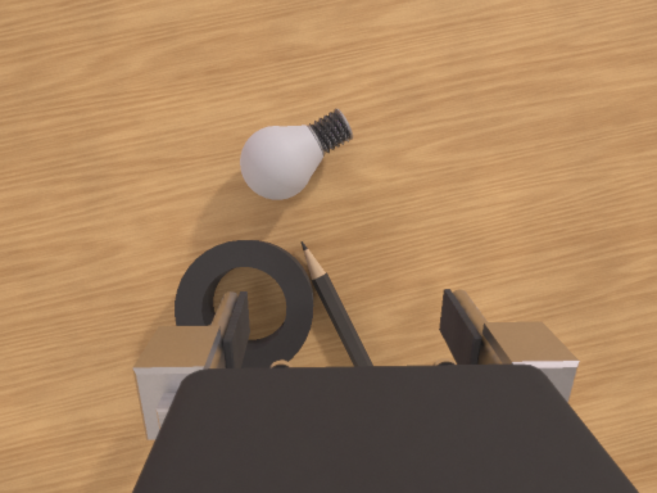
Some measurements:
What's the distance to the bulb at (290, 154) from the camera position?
The camera is 154 mm from the bulb at (290, 154).
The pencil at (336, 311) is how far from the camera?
Maybe 175 mm.
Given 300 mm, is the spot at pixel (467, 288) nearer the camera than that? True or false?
True
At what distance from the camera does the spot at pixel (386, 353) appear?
183 mm.
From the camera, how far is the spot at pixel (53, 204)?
Roughly 178 mm.
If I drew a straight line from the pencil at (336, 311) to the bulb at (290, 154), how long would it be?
I get 66 mm.
